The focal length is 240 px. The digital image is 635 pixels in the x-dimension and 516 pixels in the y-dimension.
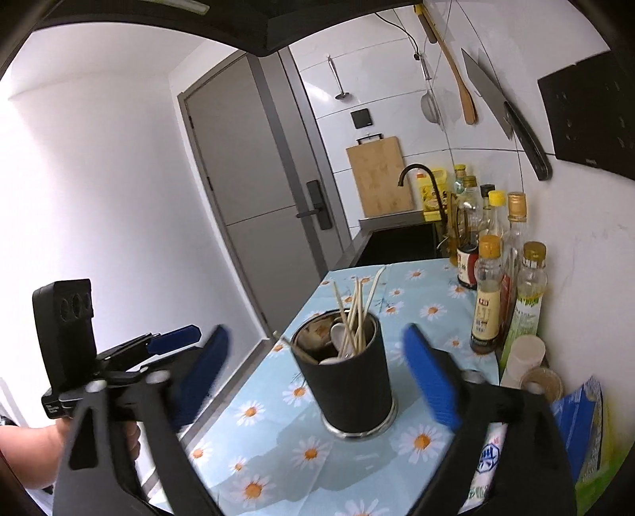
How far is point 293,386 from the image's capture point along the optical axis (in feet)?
1.36

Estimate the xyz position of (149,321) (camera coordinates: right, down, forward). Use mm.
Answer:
(-964, 336, 1151)

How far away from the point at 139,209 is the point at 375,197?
4.404ft

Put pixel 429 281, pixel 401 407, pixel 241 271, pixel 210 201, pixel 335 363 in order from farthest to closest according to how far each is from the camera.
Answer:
pixel 241 271 → pixel 210 201 → pixel 429 281 → pixel 401 407 → pixel 335 363

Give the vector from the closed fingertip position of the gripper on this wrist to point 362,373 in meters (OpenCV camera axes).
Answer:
(0.050, 0.080, 0.107)

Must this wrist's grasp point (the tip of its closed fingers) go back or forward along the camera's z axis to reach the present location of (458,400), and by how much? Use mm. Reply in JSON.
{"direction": "back", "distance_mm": 61}

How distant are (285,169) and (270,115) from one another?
0.34 metres

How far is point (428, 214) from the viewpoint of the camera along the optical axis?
103.0 cm

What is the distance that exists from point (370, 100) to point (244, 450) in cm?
130.8

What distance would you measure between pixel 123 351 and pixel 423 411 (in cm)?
38.4

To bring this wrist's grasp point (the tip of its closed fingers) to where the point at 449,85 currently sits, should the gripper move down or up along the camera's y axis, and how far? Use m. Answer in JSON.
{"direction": "up", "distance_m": 0.567}

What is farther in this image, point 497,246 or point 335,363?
point 497,246

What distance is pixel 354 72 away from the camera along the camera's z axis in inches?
35.44

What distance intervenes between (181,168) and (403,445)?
1830 mm

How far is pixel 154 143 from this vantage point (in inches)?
47.98

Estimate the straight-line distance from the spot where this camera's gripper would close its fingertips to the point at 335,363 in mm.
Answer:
116

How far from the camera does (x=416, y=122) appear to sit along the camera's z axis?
91.4 centimetres

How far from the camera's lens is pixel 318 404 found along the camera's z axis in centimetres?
28.2

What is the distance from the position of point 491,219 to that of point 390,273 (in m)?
0.38

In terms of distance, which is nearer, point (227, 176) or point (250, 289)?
point (227, 176)

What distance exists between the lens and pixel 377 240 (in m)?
1.14

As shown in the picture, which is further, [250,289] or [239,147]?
[250,289]

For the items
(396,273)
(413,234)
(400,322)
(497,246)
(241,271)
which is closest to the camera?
(497,246)

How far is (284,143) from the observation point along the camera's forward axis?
1229 millimetres

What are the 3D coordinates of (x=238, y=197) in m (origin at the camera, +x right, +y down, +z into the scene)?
(-0.500, -0.429, 1.502)

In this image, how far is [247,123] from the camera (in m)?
1.25

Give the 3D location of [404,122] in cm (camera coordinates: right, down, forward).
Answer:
(41.4, -65.1, 94.0)
